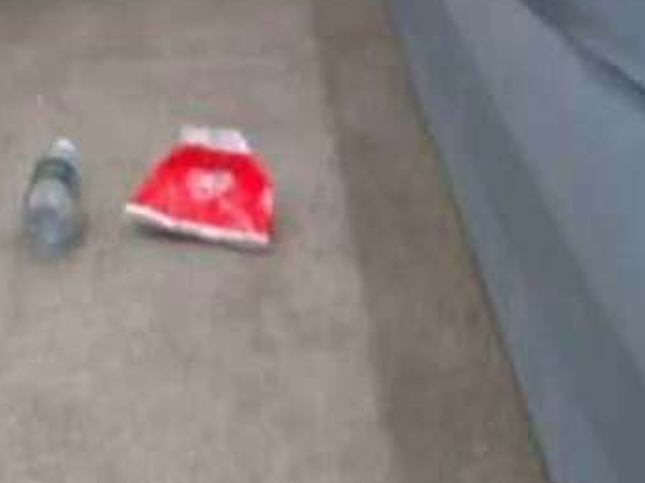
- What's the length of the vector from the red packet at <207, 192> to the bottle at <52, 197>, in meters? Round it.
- 0.17 m
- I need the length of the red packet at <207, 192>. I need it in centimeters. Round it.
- 14 cm
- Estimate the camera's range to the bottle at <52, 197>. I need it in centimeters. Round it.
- 99 cm
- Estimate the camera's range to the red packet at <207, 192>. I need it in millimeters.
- 1017 mm
